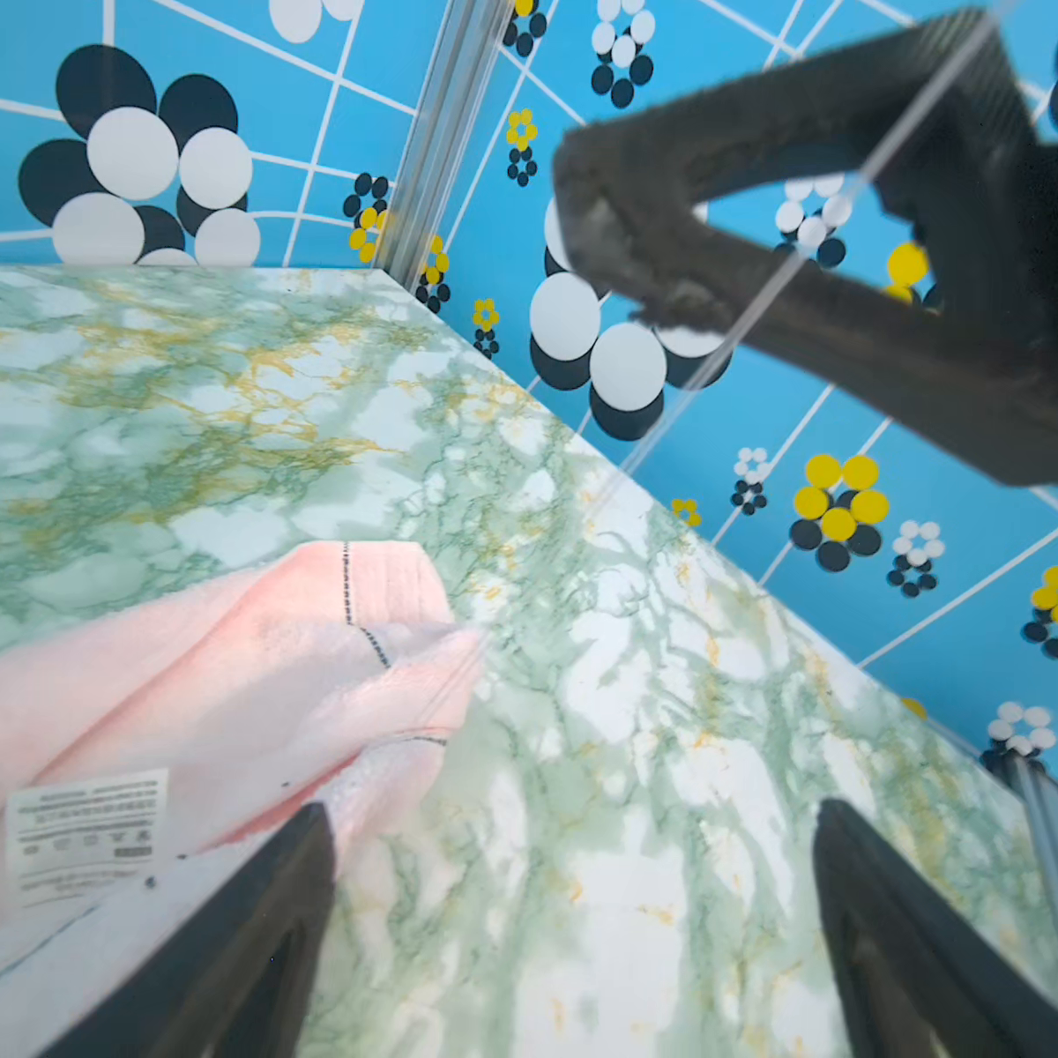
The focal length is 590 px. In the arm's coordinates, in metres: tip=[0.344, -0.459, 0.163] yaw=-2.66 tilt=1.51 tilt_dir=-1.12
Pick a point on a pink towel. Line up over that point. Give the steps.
Pink towel: at (301, 663)
Going straight down, the gripper lands: below the picture
Offset right in the picture ≈ -0.055 m
Offset up in the picture ≈ 0.123 m
Picture right, in the arm's axes = (cos(yaw), sin(yaw)) = (cos(-2.66), sin(-2.66)) = (-0.886, -0.463)
Picture up, in the arm's axes = (-sin(yaw), cos(yaw)) = (0.463, -0.886)
Move = offset right · picture right + offset up · picture up = -0.055 · (-0.886, -0.463) + 0.123 · (0.463, -0.886) = (0.106, -0.084) m
Goal = tip + move = (0.344, -0.459) + (0.106, -0.084) = (0.450, -0.543) m
Length of the move = √(0.106² + (-0.084)²) = 0.135 m
Already lined up (within 0.02 m)? 0.135 ≥ 0.02, so no
